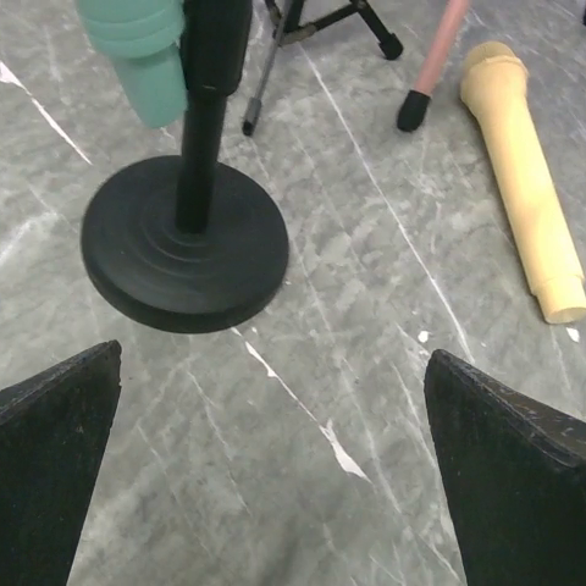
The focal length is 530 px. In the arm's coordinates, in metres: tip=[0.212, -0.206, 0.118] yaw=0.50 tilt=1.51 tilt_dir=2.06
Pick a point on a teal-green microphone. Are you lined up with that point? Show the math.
Teal-green microphone: pixel (133, 27)
Going straight down, the gripper lands at: (220, 469)
Offset right in the picture ≈ -0.055 m
Offset up in the picture ≈ 0.088 m
Picture right, in the arm's axes = (cos(yaw), sin(yaw)) = (cos(0.50), sin(0.50)) = (0.878, 0.479)
Picture up, in the arm's axes = (-sin(yaw), cos(yaw)) = (-0.479, 0.878)
Move = offset right · picture right + offset up · picture up = -0.055 · (0.878, 0.479) + 0.088 · (-0.479, 0.878) = (-0.090, 0.051) m
New position = tip + move = (0.212, -0.206) + (-0.090, 0.051) = (0.122, -0.155) m
Distance to move = √((-0.090)² + 0.051²) = 0.103 m
Lined up (within 0.02 m)? 0.103 ≥ 0.02, so no
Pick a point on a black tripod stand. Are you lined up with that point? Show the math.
Black tripod stand: pixel (292, 31)
Going straight down, the gripper lands at: (220, 469)
Offset right in the picture ≈ 0.019 m
Offset up in the picture ≈ 0.320 m
Picture right, in the arm's axes = (cos(yaw), sin(yaw)) = (cos(0.50), sin(0.50)) = (0.878, 0.479)
Picture up, in the arm's axes = (-sin(yaw), cos(yaw)) = (-0.479, 0.878)
Move = offset right · picture right + offset up · picture up = 0.019 · (0.878, 0.479) + 0.320 · (-0.479, 0.878) = (-0.137, 0.290) m
New position = tip + move = (0.212, -0.206) + (-0.137, 0.290) = (0.075, 0.084) m
Distance to move = √((-0.137)² + 0.290²) = 0.321 m
Lined up (within 0.02 m)? 0.321 ≥ 0.02, so no
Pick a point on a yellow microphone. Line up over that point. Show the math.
Yellow microphone: pixel (493, 88)
Going straight down, the gripper lands at: (220, 469)
Offset right in the picture ≈ 0.169 m
Offset up in the picture ≈ 0.280 m
Picture right, in the arm's axes = (cos(yaw), sin(yaw)) = (cos(0.50), sin(0.50)) = (0.878, 0.479)
Picture up, in the arm's axes = (-sin(yaw), cos(yaw)) = (-0.479, 0.878)
Move = offset right · picture right + offset up · picture up = 0.169 · (0.878, 0.479) + 0.280 · (-0.479, 0.878) = (0.014, 0.327) m
New position = tip + move = (0.212, -0.206) + (0.014, 0.327) = (0.226, 0.121) m
Distance to move = √(0.014² + 0.327²) = 0.327 m
Lined up before the move (within 0.02 m)? 0.327 ≥ 0.02, so no
